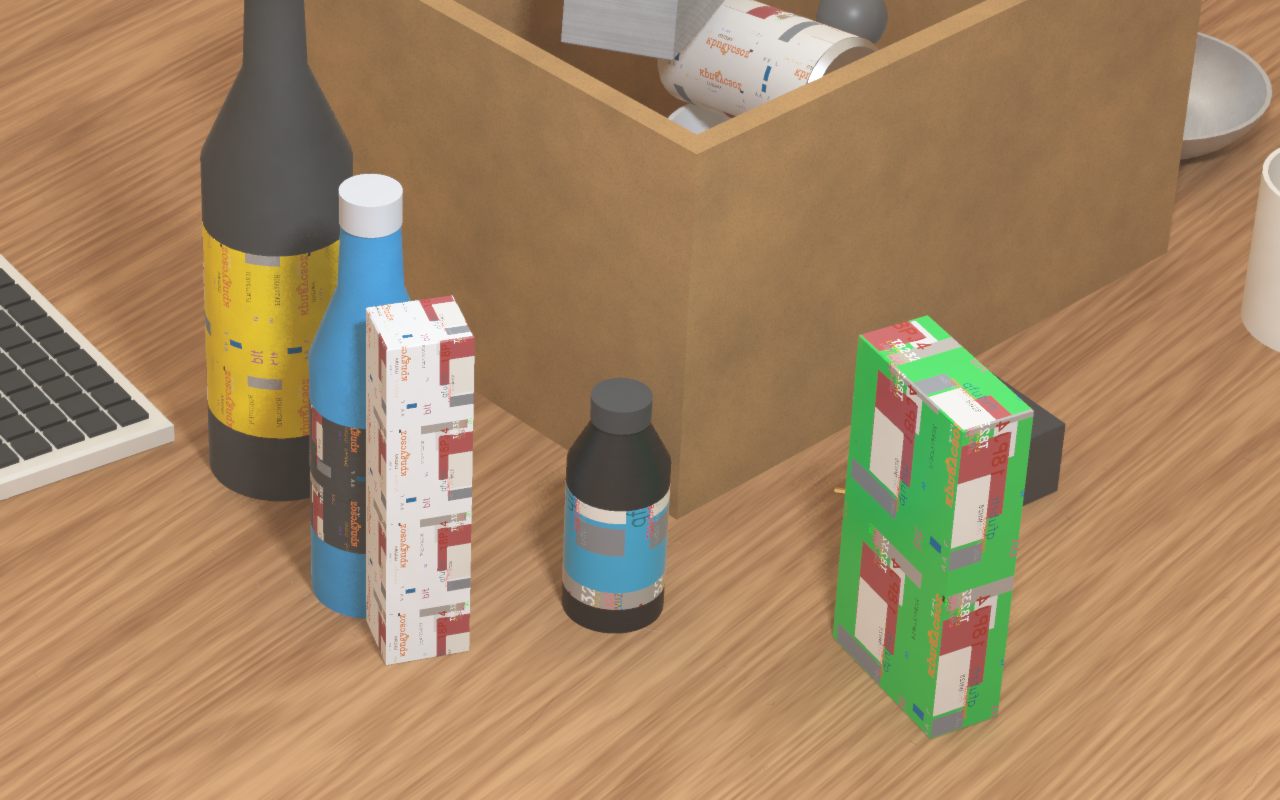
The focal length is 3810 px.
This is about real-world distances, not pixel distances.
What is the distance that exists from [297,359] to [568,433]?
6.57 inches

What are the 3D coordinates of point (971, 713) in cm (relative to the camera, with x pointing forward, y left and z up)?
(184.0, -16.0, -15.1)

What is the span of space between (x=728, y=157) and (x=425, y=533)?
23.8 cm

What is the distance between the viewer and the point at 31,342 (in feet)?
6.759

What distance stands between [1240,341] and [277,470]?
0.556m

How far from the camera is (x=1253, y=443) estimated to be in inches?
80.83

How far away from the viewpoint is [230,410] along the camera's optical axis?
1.952 metres

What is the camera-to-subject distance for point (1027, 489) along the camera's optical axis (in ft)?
6.533

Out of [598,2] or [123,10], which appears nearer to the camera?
[598,2]

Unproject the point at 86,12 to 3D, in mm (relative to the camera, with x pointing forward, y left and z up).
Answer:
(2397, 348, 244)

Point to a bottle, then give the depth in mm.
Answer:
(616,513), 1852 mm

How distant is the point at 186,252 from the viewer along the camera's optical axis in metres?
2.169

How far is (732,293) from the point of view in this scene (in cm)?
192.3

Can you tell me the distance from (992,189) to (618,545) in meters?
0.331

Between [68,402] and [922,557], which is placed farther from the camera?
[68,402]

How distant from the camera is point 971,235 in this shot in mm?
2056

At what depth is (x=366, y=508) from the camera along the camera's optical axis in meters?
1.854
